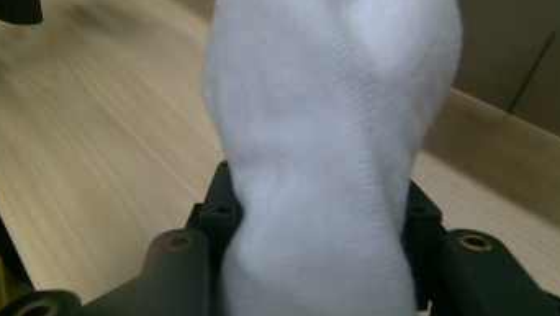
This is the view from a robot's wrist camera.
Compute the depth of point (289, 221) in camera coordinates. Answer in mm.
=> 66mm.
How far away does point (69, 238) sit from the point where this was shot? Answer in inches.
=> 6.9in.
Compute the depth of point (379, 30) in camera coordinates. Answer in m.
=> 0.065m.
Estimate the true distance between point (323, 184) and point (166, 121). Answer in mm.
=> 148mm.
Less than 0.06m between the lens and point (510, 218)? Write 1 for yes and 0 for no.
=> 0
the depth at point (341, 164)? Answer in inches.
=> 2.6in.
